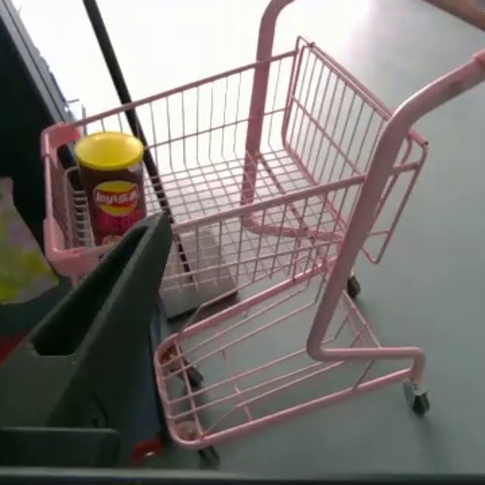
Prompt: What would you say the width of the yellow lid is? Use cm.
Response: roughly 6.7 cm

